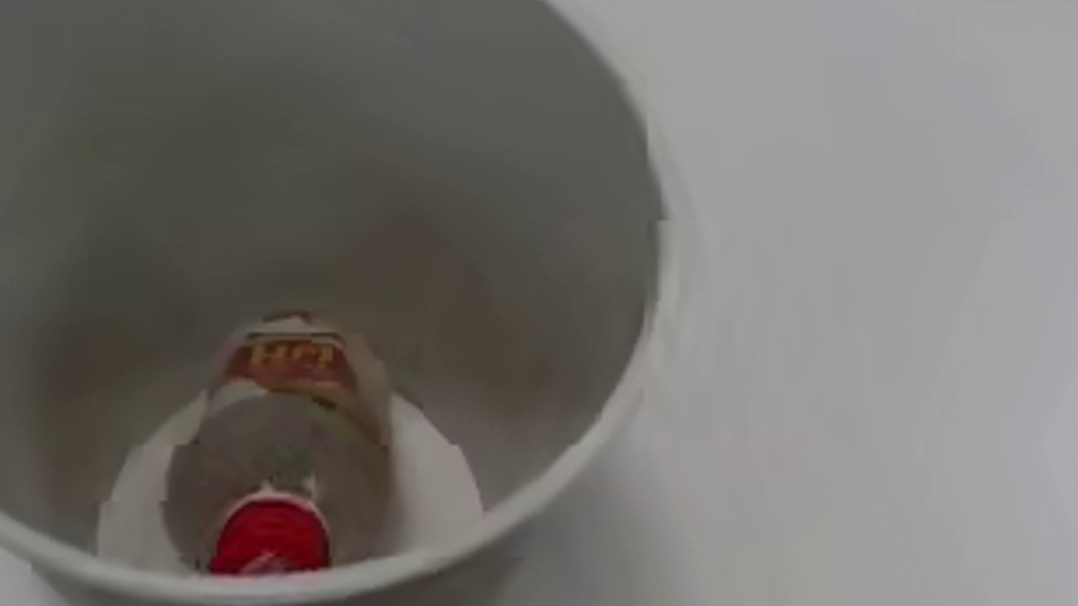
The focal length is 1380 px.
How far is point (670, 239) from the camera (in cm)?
32.8
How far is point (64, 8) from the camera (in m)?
0.383
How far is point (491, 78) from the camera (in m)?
0.400
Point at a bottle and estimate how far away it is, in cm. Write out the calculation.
Pixel: (295, 439)
Edge pixels: (183, 443), (386, 443)
Size in pixels = 386 - 183 = 203 px
Actual size: about 6.4 cm
Depth = focal length * actual size / size in pixels = 1380 * 6.4 / 203 = 43.5 cm
